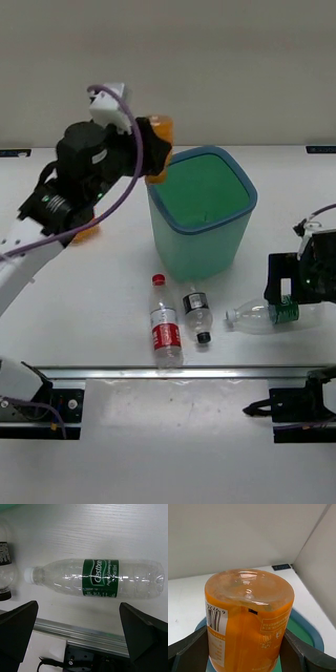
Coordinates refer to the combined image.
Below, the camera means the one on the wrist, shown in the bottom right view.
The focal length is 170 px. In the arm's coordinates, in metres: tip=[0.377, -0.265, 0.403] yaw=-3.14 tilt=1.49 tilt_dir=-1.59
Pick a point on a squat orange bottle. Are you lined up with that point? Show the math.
Squat orange bottle: pixel (247, 623)
Where the gripper would land, going straight down: (244, 630)
Gap right in the image ≈ -0.010 m
Gap up in the image ≈ -0.018 m, ignoring height (the point only appears above the landing spot because of the viewpoint)
Image right, in the arm's axes = (cos(yaw), sin(yaw)) = (cos(-3.14), sin(-3.14)) = (-1.000, -0.002)
Image up, in the arm's axes = (-sin(yaw), cos(yaw)) = (0.002, -1.000)
Move = gap right * image right + gap up * image up = -0.010 * (-1.000, -0.002) + (-0.018) * (0.002, -1.000) = (0.010, 0.018) m
New position = tip + move = (0.377, -0.265) + (0.010, 0.018) = (0.387, -0.247) m
Length of the move = sqrt(0.010^2 + 0.018^2) = 0.021 m
Lined up (within 0.02 m)? 0.021 >= 0.02, so no
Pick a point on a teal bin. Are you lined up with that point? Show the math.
Teal bin: pixel (313, 637)
Where the gripper would land, going straight down: (244, 630)
Gap right in the image ≈ 0.192 m
Gap up in the image ≈ 0.090 m, ignoring height (the point only appears below the landing spot because of the viewpoint)
Image right, in the arm's axes = (cos(yaw), sin(yaw)) = (cos(-3.14), sin(-3.14)) = (-1.000, -0.002)
Image up, in the arm's axes = (-sin(yaw), cos(yaw)) = (0.002, -1.000)
Move = gap right * image right + gap up * image up = 0.192 * (-1.000, -0.002) + 0.090 * (0.002, -1.000) = (-0.192, -0.090) m
New position = tip + move = (0.377, -0.265) + (-0.192, -0.090) = (0.185, -0.355) m
Length of the move = sqrt((-0.192)^2 + (-0.090)^2) = 0.212 m
Lined up (within 0.02 m)? 0.212 >= 0.02, so no
